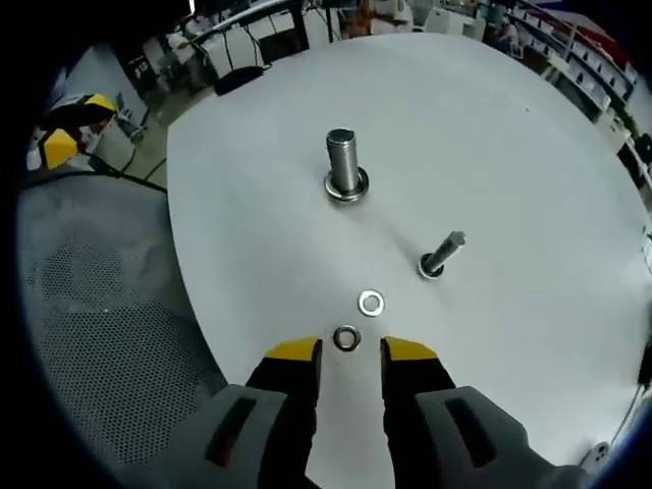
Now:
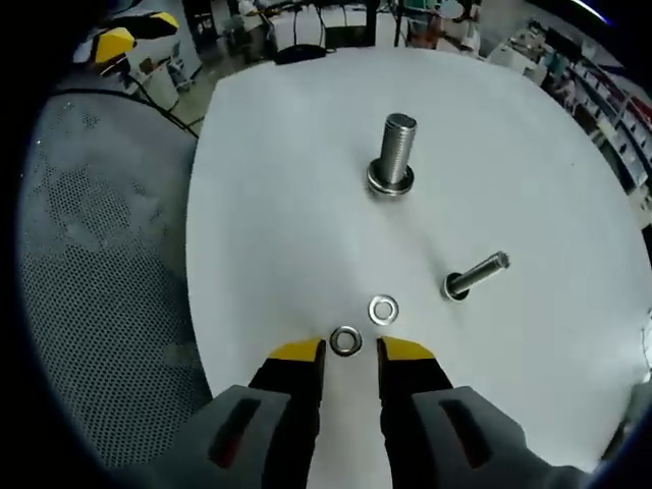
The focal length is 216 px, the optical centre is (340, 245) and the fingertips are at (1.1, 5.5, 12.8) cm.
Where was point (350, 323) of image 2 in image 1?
[347, 321]
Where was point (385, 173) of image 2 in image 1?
[341, 184]
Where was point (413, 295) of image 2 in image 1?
[394, 283]
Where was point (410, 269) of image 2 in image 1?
[385, 261]
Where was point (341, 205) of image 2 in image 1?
[310, 221]
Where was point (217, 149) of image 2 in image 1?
[186, 198]
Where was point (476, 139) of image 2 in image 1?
[423, 116]
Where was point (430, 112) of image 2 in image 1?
[373, 104]
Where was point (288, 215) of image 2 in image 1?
[266, 243]
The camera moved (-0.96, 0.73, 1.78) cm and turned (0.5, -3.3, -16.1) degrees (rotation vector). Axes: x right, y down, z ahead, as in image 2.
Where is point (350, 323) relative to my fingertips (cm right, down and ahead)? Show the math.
Same point in image 1: (347, 321)
Lens distortion: too large to triangulate
Estimated depth: about 12.9 cm
Right of the camera: about 0.6 cm
Down from the camera: about 4.9 cm
From the fingertips = (right, down, depth) - fingertips = (0.6, 4.9, 12.9) - (1.1, 5.5, 12.8) = (-0.5, -0.6, 0.1) cm
Between the fingers? yes
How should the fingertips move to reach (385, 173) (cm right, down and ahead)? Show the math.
Same point in image 1: (341, 184)
Lens distortion: too large to triangulate
Estimated depth: about 14.5 cm
Right of the camera: about 3.2 cm
Down from the camera: about -5.1 cm
From the fingertips = (right, down, depth) - fingertips = (3.2, -5.1, 14.5) - (1.1, 5.5, 12.8) = (2.1, -10.6, 1.7) cm
Between the fingers? no
